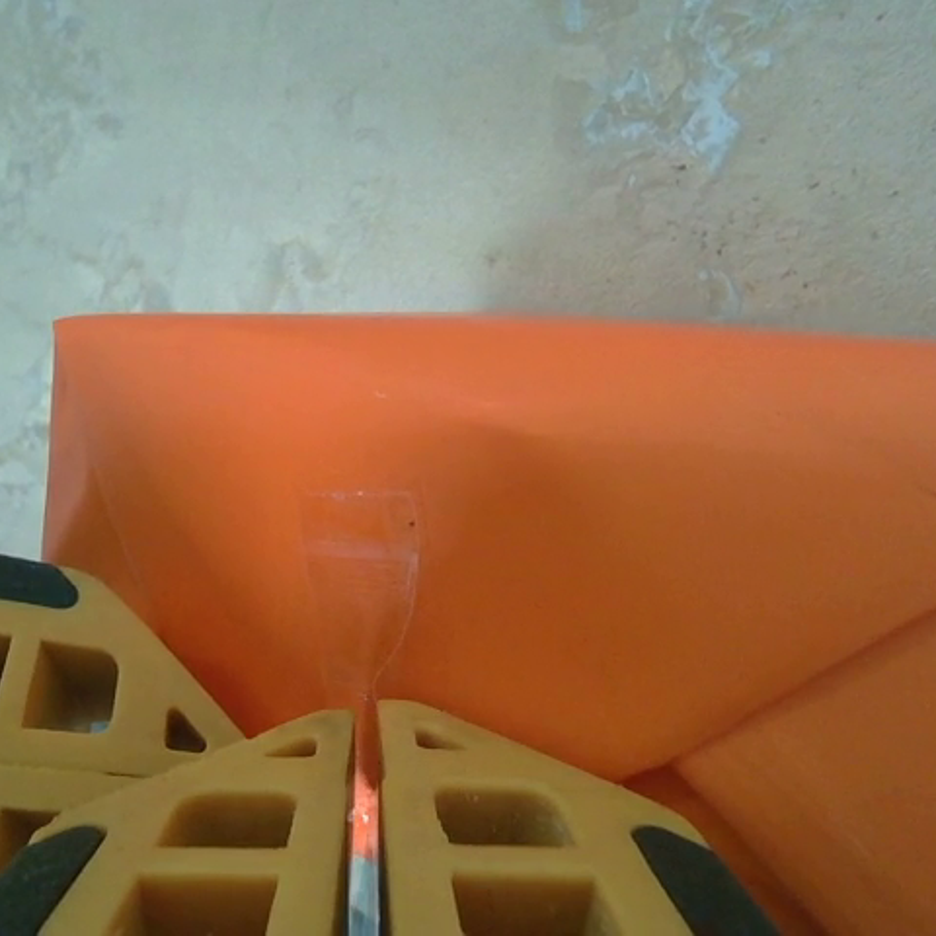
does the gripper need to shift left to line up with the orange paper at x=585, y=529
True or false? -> False.
